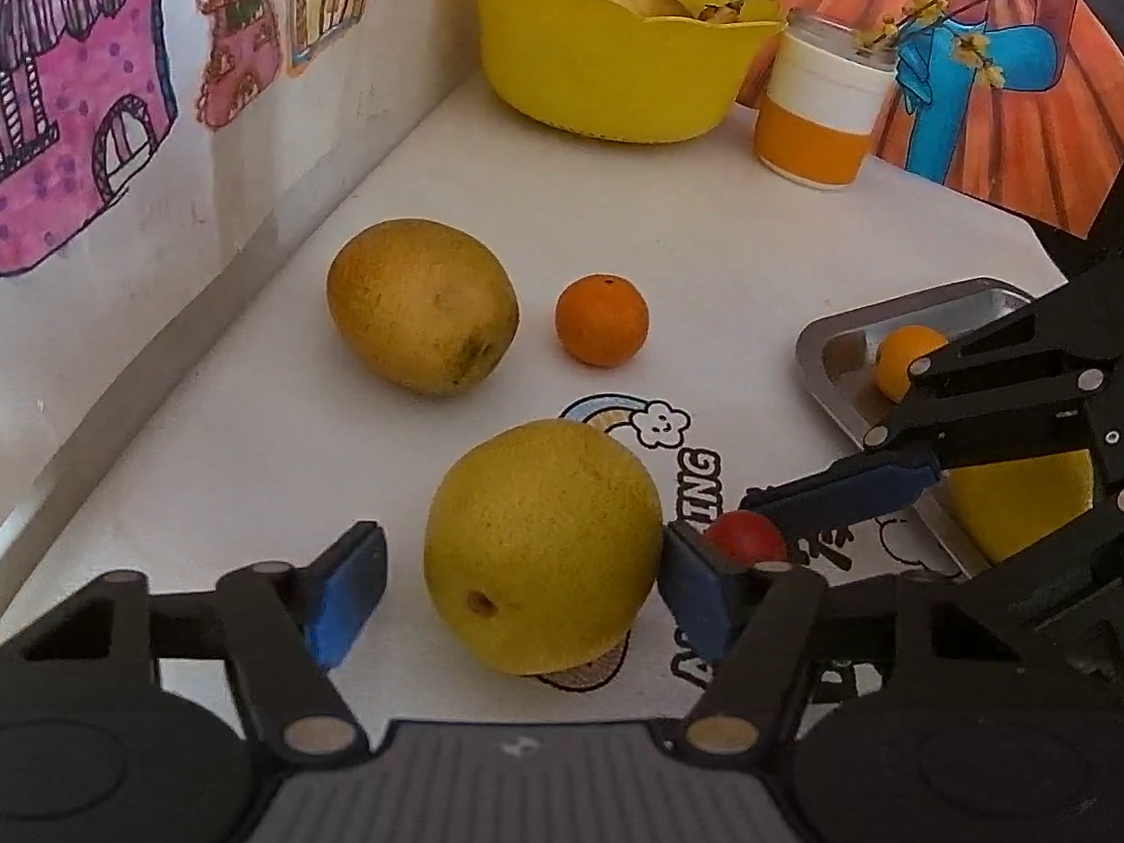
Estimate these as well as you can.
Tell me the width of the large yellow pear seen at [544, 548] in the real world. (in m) 0.049 m
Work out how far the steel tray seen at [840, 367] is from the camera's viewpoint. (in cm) 25.9 cm
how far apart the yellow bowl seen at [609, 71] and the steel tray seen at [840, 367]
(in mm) 202 mm
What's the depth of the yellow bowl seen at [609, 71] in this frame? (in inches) 13.7 in
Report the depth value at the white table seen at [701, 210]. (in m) 0.357 m
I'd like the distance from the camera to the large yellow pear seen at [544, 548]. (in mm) 128 mm
